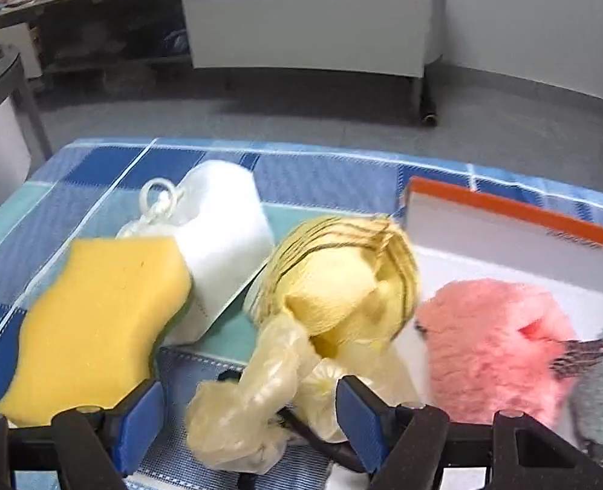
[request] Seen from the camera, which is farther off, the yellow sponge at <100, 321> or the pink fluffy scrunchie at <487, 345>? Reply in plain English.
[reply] The yellow sponge is farther.
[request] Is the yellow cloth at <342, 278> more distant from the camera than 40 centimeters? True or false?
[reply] false
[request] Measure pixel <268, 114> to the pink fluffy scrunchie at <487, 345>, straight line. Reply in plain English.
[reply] Estimated: 122.5 centimeters.
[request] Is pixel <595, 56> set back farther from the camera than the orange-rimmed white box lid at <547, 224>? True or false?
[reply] true
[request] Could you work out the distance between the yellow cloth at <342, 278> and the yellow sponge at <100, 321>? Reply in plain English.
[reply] Somewhere around 11.0 centimeters.
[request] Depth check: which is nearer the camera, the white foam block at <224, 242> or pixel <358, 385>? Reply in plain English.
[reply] Pixel <358, 385> is the nearer one.
